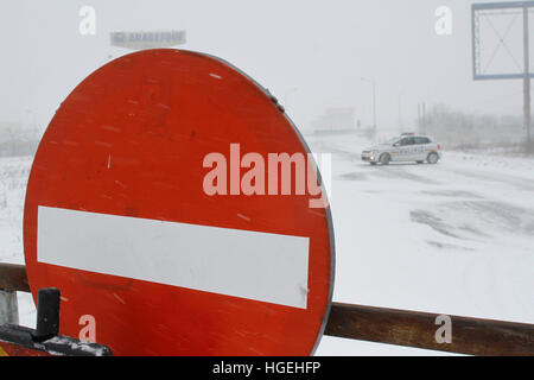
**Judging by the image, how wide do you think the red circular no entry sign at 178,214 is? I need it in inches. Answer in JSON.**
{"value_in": 23.5}

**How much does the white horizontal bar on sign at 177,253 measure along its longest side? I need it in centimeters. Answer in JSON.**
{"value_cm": 46.4}

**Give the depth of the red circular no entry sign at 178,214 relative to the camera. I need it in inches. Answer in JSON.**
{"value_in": 40.8}

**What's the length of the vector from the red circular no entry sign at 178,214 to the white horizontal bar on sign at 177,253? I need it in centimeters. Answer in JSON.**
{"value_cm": 6.7}

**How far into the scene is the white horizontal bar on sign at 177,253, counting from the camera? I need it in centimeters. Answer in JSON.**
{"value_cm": 103.4}

